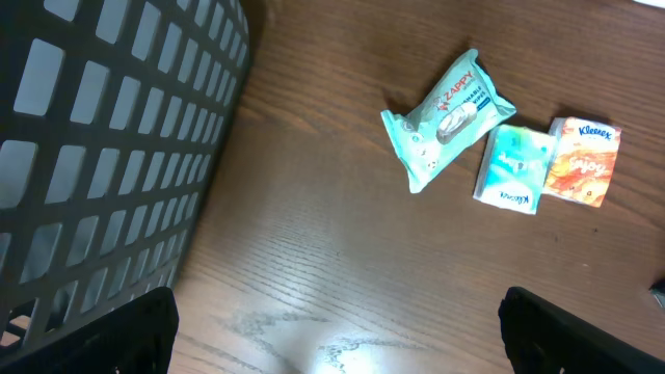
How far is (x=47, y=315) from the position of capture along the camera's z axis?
0.158 metres

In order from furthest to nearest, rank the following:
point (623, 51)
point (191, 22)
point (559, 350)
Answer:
point (623, 51), point (191, 22), point (559, 350)

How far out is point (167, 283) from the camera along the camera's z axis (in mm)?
323

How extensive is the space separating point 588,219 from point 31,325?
0.423 metres

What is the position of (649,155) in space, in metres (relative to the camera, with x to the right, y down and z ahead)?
(0.302, -0.031, 0.321)

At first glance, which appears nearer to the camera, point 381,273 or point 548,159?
point 548,159

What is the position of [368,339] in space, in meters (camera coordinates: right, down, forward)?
(0.034, 0.157, 0.348)

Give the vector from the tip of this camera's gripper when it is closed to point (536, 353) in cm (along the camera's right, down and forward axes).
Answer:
(4.6, 0.3, -2.1)

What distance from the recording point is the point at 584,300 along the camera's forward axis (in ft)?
1.083

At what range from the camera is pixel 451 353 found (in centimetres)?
34.2

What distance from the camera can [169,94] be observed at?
20.0cm

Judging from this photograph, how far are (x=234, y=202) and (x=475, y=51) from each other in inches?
10.84

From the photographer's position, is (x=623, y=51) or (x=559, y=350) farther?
(x=623, y=51)

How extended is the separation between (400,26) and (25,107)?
0.309 m

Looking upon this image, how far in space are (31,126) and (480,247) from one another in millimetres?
343

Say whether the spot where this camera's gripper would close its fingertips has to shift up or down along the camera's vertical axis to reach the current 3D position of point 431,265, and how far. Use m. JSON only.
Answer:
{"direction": "down", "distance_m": 0.045}

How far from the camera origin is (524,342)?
80mm

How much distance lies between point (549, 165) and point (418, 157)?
0.391 ft

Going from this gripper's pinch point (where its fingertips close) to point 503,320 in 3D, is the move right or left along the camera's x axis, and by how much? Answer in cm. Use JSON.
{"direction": "right", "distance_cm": 4.7}

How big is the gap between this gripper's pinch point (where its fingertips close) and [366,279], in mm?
260

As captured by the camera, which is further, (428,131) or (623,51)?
(623,51)

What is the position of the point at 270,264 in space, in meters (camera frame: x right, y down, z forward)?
(-0.068, 0.080, 0.353)

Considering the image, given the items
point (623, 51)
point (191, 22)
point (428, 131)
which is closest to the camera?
point (191, 22)

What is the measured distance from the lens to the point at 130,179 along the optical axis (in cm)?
19.1

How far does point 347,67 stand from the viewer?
340 millimetres

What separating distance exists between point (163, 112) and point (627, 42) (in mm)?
410

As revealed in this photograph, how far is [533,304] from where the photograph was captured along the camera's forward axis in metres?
0.079
